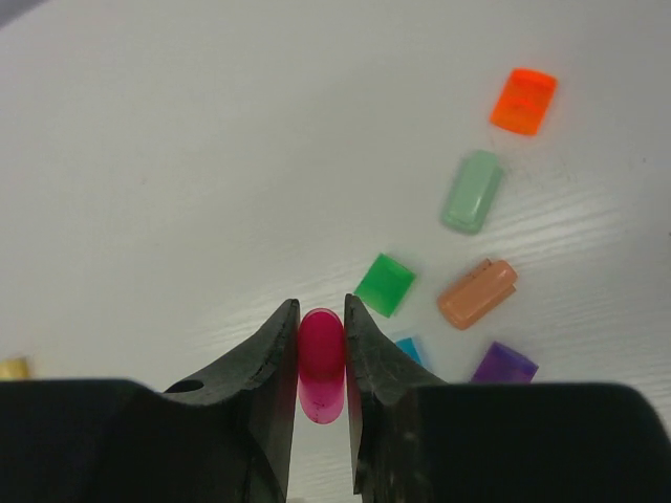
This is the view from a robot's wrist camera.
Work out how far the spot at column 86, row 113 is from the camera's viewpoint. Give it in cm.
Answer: around 34.3 centimetres
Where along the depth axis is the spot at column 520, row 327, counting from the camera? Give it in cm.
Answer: around 23.1 centimetres
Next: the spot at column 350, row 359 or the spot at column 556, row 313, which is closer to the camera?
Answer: the spot at column 350, row 359
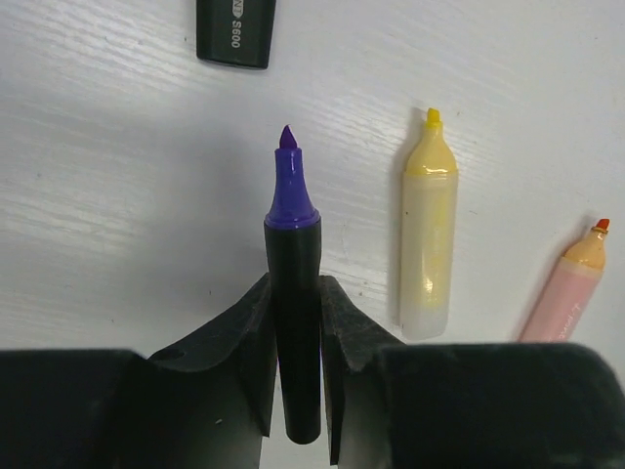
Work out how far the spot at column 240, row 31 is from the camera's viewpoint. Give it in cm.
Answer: around 12.1 centimetres
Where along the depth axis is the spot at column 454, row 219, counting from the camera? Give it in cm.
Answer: around 16.5 centimetres
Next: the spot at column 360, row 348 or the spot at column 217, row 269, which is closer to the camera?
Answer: the spot at column 360, row 348
